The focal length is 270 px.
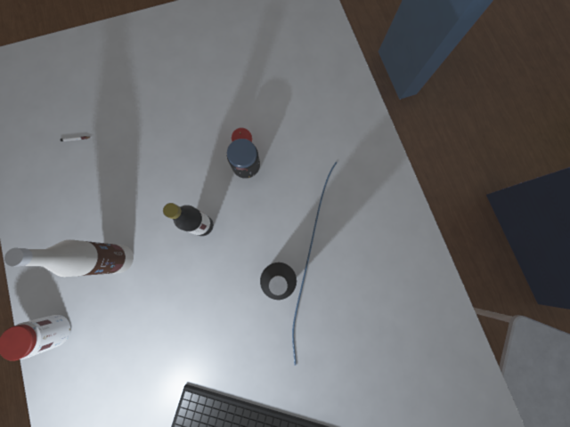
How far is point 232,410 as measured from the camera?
0.67 meters

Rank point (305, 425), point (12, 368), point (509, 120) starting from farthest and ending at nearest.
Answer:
point (509, 120) → point (12, 368) → point (305, 425)

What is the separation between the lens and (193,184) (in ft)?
2.58

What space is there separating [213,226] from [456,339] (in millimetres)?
721

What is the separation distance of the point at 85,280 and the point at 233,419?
1.728 ft

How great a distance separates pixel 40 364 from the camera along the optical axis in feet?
2.28

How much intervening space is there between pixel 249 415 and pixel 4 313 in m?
1.75

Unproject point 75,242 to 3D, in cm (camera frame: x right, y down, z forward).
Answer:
(-43.1, 5.9, 56.3)

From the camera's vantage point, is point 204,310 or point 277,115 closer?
point 204,310

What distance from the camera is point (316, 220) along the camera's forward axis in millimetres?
770

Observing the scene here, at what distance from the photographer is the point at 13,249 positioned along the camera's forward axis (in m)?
0.45

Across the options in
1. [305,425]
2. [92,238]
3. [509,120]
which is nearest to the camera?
[305,425]

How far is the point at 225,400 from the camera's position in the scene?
0.68 metres

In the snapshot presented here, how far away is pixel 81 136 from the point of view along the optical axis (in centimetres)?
79.7

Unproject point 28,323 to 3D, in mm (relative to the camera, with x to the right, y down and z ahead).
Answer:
(-584, 250, 623)

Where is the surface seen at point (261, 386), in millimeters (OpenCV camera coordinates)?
(-60, 441, 697)

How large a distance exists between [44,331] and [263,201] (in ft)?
1.97

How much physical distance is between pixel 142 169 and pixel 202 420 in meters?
0.68

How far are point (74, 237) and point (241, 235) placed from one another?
459 millimetres

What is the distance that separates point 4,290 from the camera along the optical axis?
1577 millimetres

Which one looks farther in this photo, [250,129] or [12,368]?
[12,368]

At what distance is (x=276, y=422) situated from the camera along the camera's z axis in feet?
2.19

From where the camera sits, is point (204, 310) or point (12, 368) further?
point (12, 368)
